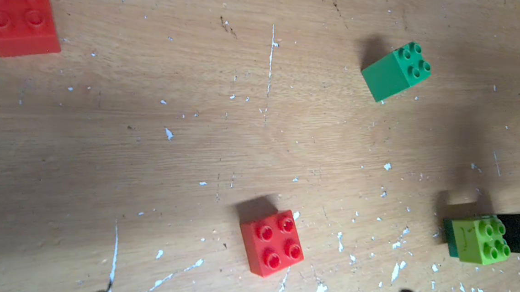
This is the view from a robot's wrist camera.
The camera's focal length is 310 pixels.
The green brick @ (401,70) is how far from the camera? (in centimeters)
25.6 centimeters

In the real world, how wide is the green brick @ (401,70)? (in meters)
0.031 meters

